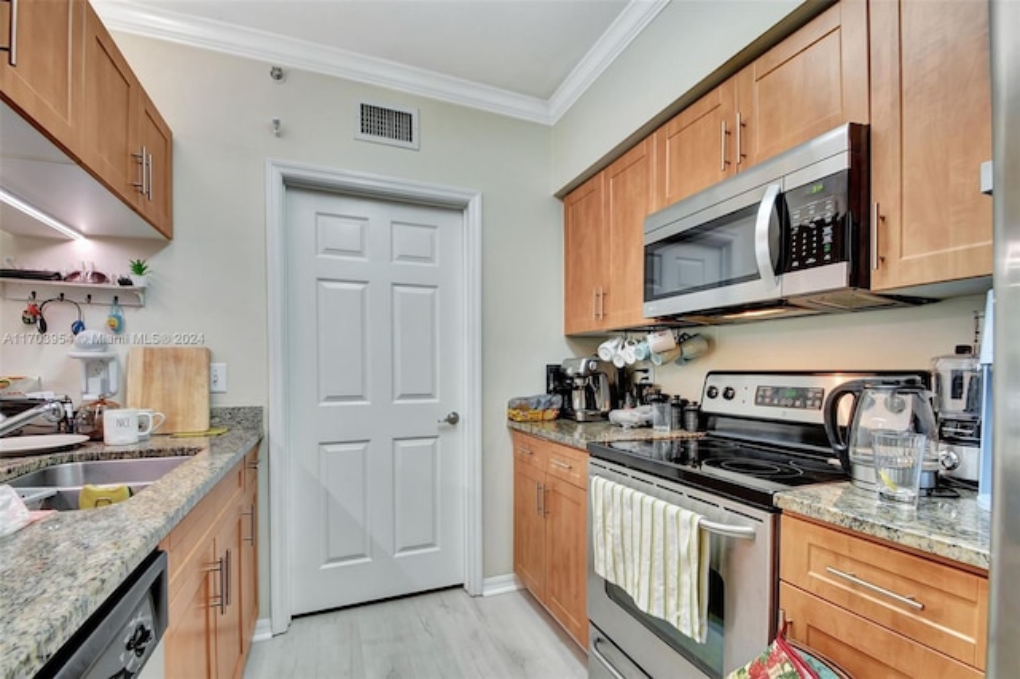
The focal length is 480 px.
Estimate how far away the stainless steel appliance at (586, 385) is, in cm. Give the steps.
Edges: (585, 357), (585, 421)
Actual size ≈ 34.1 cm
Apparent size = 421 - 357 = 64 px
Depth = focal length × actual size / apparent size = 480 × 34.1 / 64 = 255.8 cm
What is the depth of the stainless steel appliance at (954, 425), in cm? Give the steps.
Edges: (956, 352), (965, 482)
Actual size ≈ 31.7 cm
Apparent size = √((965 - 956)² + (482 - 352)²) = 130 px
Depth = focal length × actual size / apparent size = 480 × 31.7 / 130 = 117.0 cm
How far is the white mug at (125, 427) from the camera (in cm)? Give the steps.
Edges: (102, 427), (154, 427)
Actual size ≈ 18.9 cm
Apparent size = 154 - 102 = 52 px
Depth = focal length × actual size / apparent size = 480 × 18.9 / 52 = 174.5 cm
